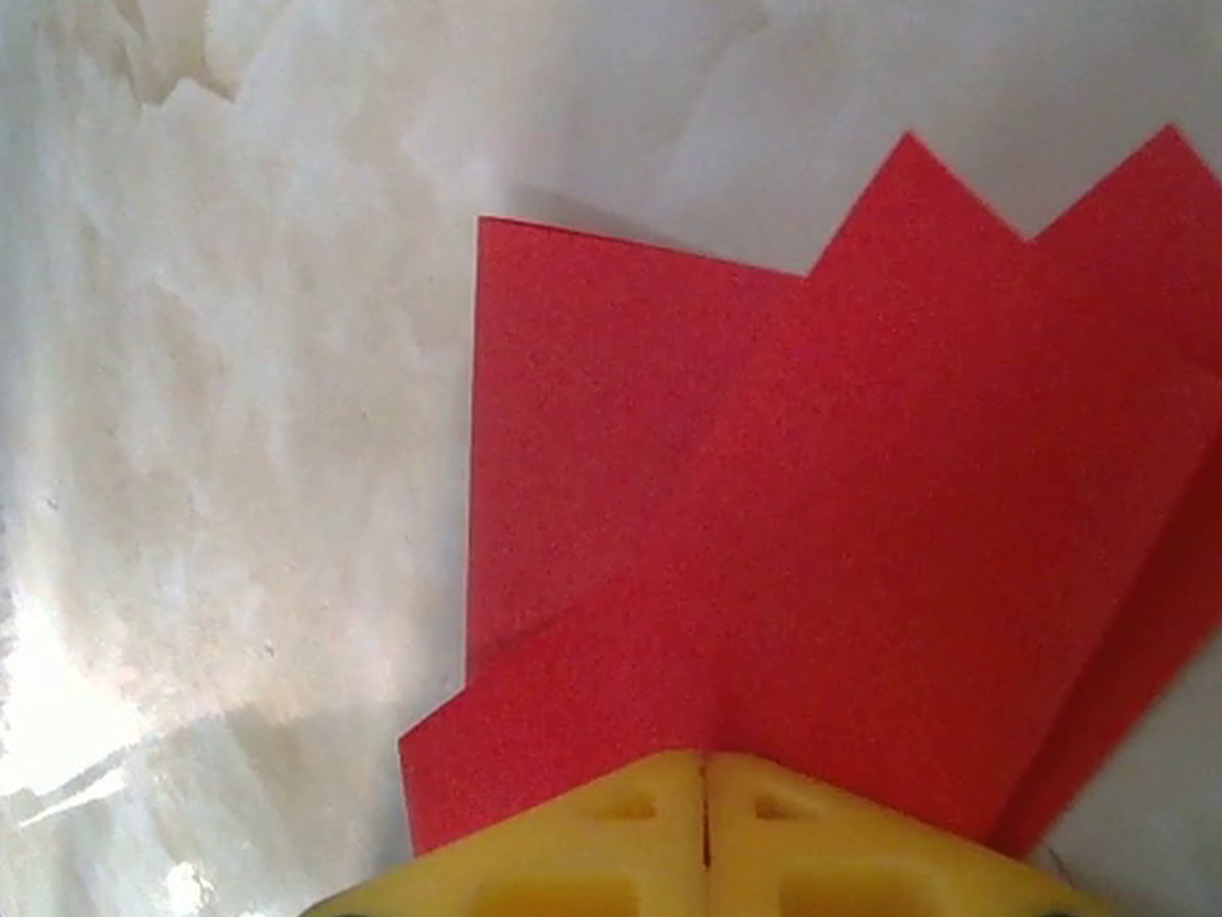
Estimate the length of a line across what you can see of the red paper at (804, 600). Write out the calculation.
Actual span: about 3.4 cm
Edge pixels: (678, 495), (1016, 777)
Span in pixels = sqrt((1016 - 678)^2 + (777 - 495)^2) = 440 px
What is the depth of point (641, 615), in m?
0.093
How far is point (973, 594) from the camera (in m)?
0.071
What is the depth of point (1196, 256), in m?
0.061
